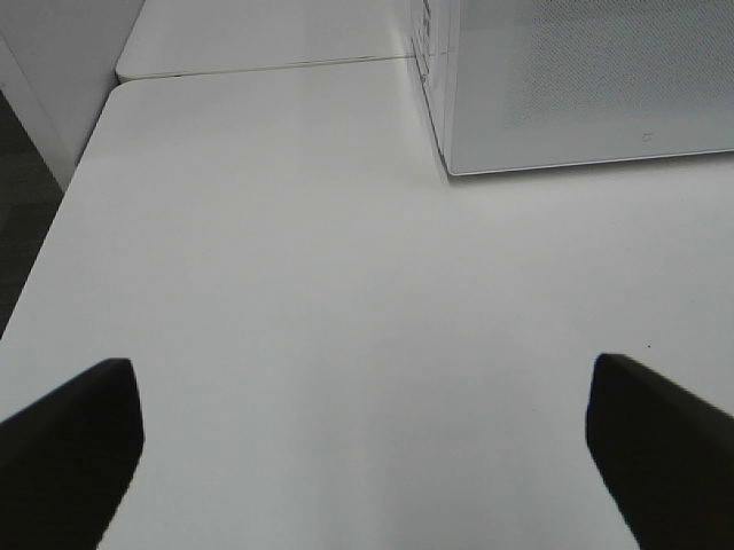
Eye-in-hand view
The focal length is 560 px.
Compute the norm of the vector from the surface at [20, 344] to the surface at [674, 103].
about 53.9 centimetres
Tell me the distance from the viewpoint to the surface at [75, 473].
about 9.5 centimetres
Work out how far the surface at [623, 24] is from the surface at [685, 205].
about 16.2 centimetres
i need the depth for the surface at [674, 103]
about 45.4 centimetres
